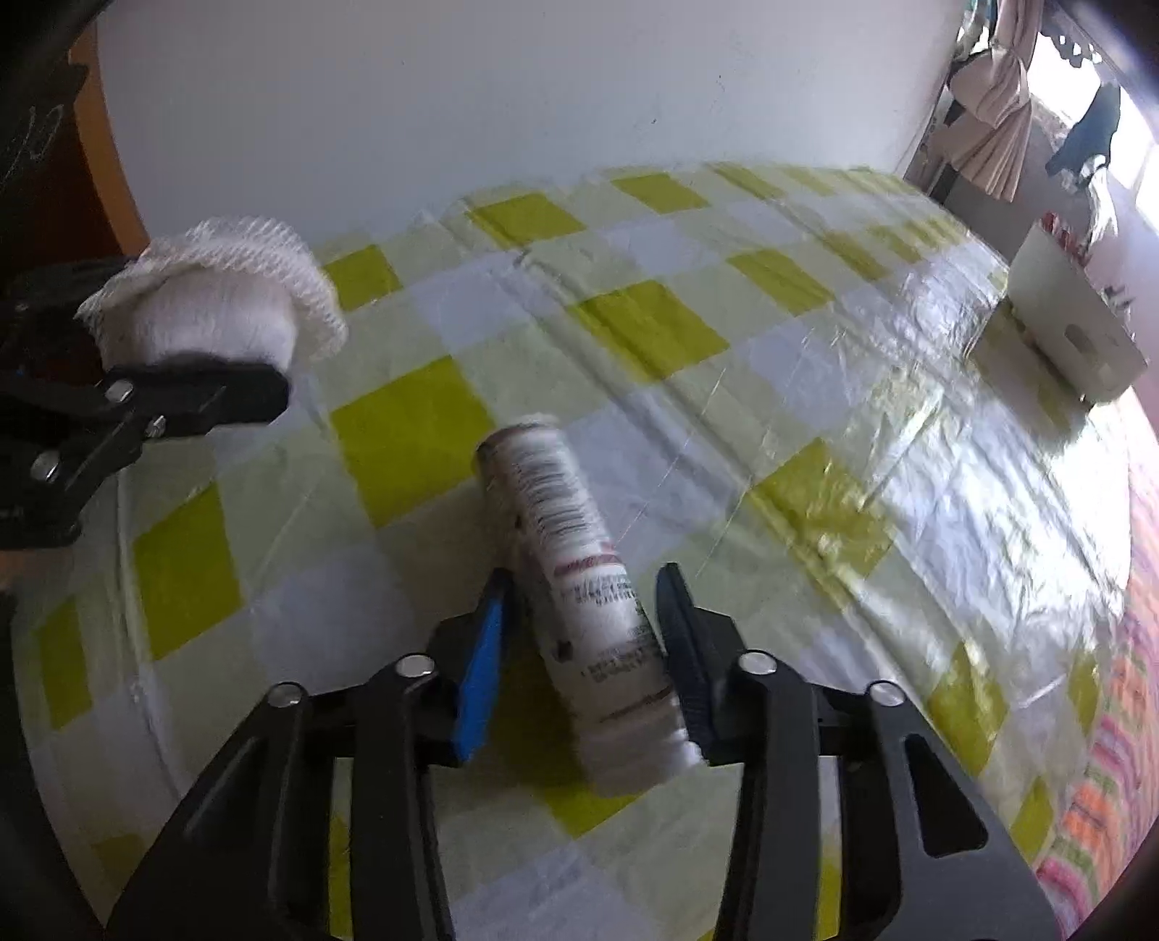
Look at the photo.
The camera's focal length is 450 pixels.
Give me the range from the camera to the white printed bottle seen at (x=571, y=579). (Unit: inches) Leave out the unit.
3.7
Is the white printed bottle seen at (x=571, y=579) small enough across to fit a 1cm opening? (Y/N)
N.
